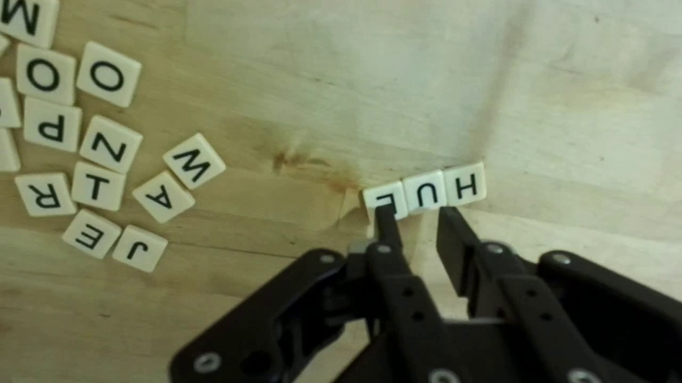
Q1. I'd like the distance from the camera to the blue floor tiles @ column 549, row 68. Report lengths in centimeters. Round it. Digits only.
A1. Blue floor tiles not found.

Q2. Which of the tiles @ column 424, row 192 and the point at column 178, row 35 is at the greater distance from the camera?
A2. tiles @ column 424, row 192

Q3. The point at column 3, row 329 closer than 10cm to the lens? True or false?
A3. False.

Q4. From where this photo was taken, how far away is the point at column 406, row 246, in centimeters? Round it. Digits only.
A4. 20

